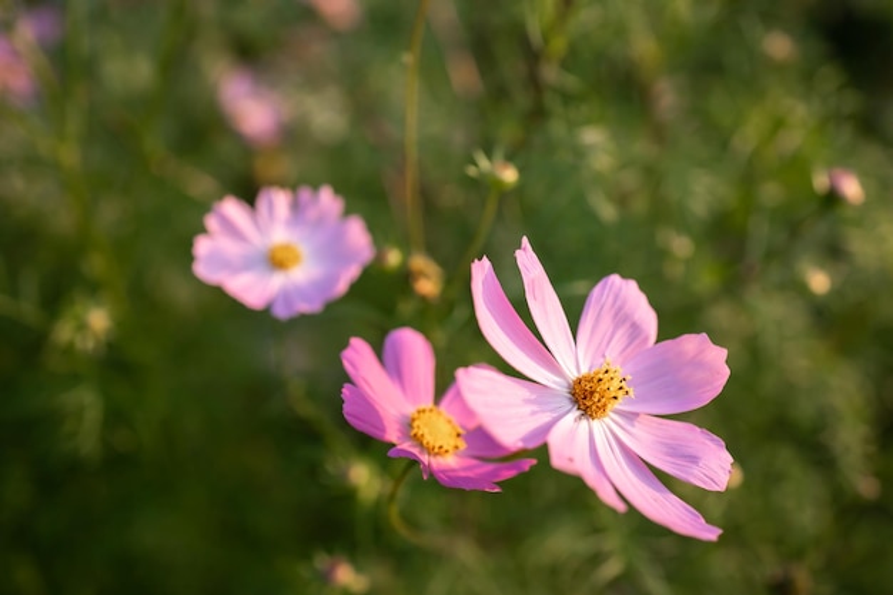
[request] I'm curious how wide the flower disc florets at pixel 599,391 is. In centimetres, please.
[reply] 1.4 centimetres
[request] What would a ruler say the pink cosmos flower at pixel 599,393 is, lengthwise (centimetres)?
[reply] 7.5 centimetres
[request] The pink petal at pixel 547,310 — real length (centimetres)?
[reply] 3.5 centimetres
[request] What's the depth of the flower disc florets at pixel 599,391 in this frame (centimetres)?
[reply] 28.7 centimetres
